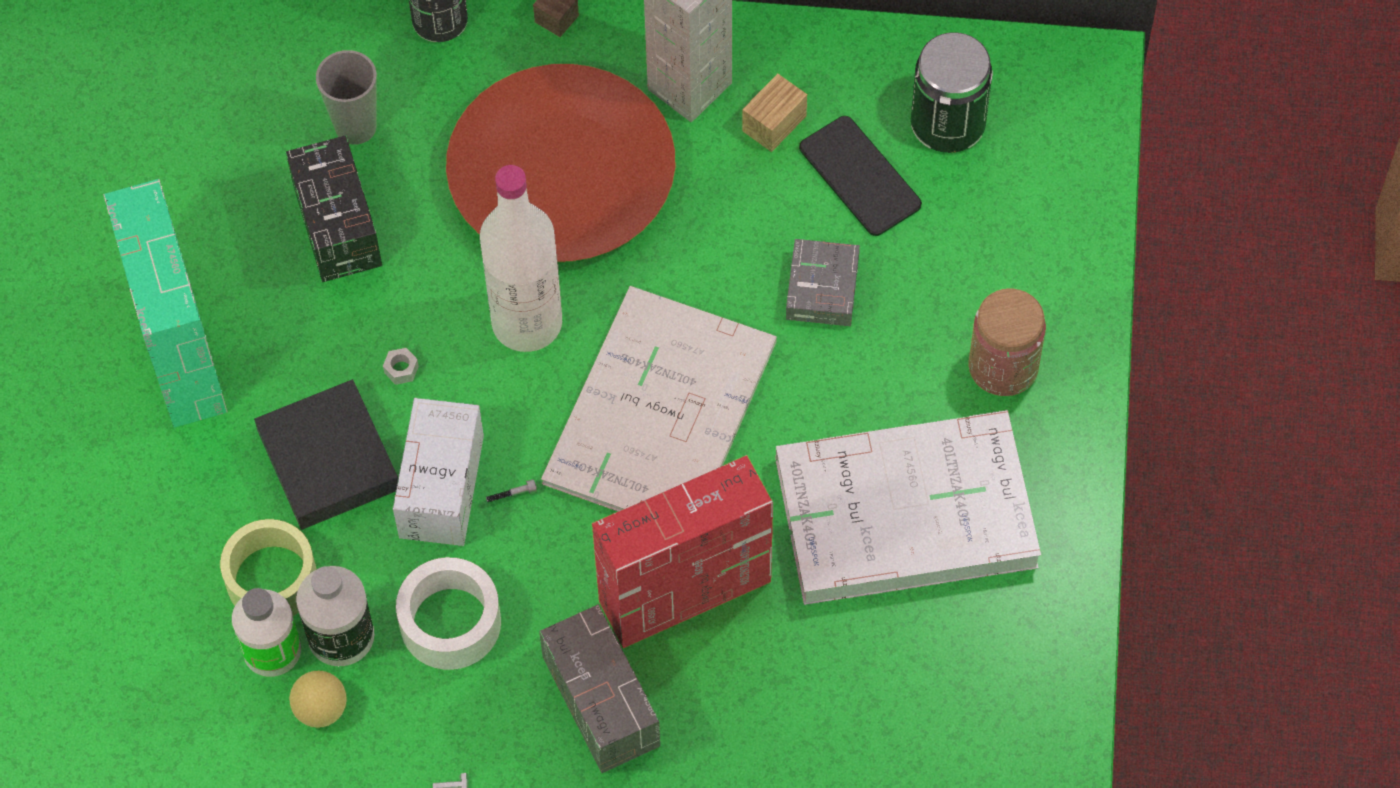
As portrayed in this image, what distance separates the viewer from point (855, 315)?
11.894ft

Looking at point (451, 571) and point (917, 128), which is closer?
point (451, 571)

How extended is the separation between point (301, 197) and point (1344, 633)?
1.57 m

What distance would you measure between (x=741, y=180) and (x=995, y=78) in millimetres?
312

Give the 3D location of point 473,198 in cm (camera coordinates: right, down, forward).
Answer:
(-24.7, -21.3, 367.7)

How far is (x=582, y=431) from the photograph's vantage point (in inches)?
139.81

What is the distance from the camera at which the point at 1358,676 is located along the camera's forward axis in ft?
14.28

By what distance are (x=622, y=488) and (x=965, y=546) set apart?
1.188 ft

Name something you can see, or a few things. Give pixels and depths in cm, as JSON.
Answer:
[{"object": "box", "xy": [334, 208], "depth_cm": 360.5}, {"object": "phone", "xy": [860, 175], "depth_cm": 369.4}]

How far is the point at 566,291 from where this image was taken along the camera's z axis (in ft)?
11.95

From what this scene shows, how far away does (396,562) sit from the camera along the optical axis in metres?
3.50

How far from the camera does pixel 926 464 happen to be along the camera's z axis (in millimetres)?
3507

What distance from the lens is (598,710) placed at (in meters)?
3.35

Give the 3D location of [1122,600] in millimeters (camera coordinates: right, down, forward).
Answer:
(551, 269, 4402)

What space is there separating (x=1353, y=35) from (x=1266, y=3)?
0.430 feet

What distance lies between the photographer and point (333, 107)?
3.65 metres

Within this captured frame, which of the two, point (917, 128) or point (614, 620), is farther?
point (917, 128)
